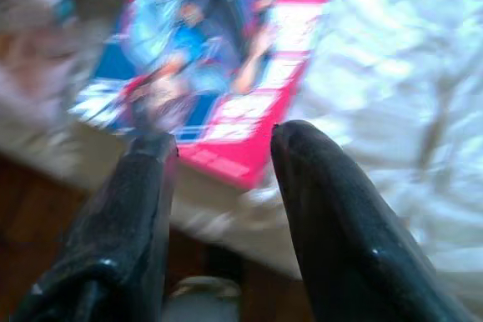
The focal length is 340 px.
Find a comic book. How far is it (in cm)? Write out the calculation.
Pixel: (208, 51)
Opposite edges: (128, 0), (302, 74)
Size in pixels = √((302 − 128)² + (74 − 0)²) = 189 px
True size ≈ 14.3 cm
Distance = focal length × true size / size in pixels = 340 × 14.3 / 189 = 25.7 cm
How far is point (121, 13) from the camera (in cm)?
25.4
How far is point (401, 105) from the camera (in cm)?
26.2
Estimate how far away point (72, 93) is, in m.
0.28
